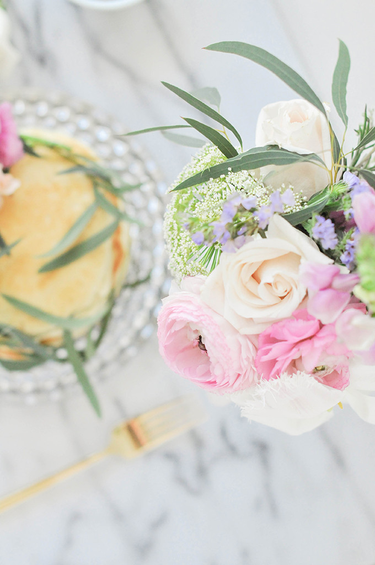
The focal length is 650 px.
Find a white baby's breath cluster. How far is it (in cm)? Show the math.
Location: (208, 206)
Edges: (167, 248), (256, 171)
Size in the image = √((256 − 167)² + (248 − 171)²) = 118 px
Real size ≈ 7.6 cm
Distance = focal length × real size / size in the image = 650 × 7.6 / 118 = 41.9 cm
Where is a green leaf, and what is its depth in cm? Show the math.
Location: (248, 163)
Edges: (173, 188), (314, 153)
Size in the image = √((314 − 173)² + (188 − 153)²) = 145 px
Real size ≈ 8.6 cm
Distance = focal length × real size / size in the image = 650 × 8.6 / 145 = 38.6 cm
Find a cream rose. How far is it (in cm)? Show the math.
Location: (262, 278)
Edges: (221, 314), (307, 236)
Size in the image = √((307 − 221)² + (314 − 236)²) = 116 px
Real size ≈ 6.6 cm
Distance = focal length × real size / size in the image = 650 × 6.6 / 116 = 37.0 cm
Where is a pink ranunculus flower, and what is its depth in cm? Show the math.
Location: (204, 344)
Edges: (163, 300), (245, 386)
Size in the image = √((245 − 163)² + (386 − 300)²) = 119 px
Real size ≈ 7.0 cm
Distance = focal length × real size / size in the image = 650 × 7.0 / 119 = 38.2 cm
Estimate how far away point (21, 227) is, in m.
0.60
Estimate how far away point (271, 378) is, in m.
0.37
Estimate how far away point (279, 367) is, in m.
0.37
